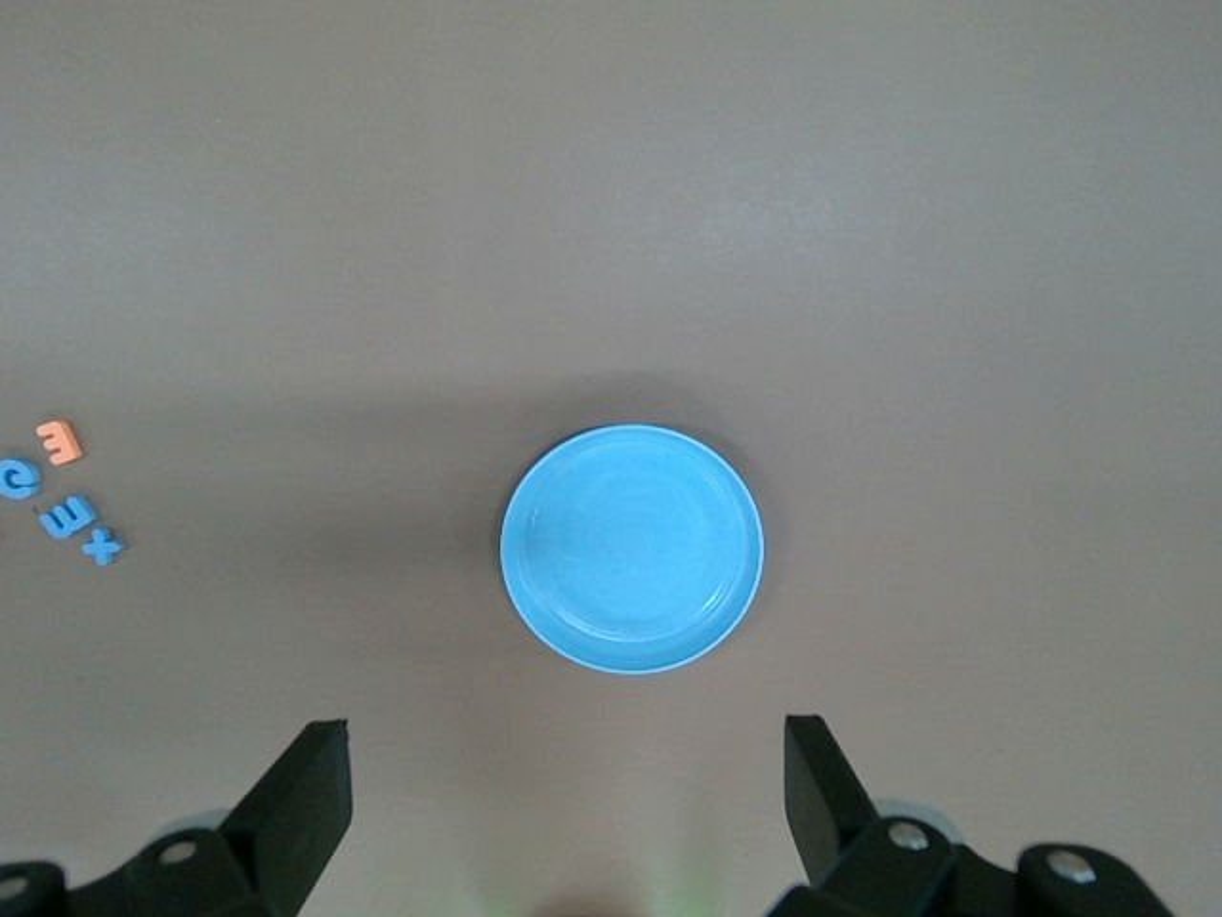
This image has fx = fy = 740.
Pulling the blue letter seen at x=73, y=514 to centre it in the picture: is the trailing edge its left or right side?
A) right B) left
Answer: B
Which half of the photo could you skip when looking for the blue letter, left or right?
A) right B) left
Answer: A
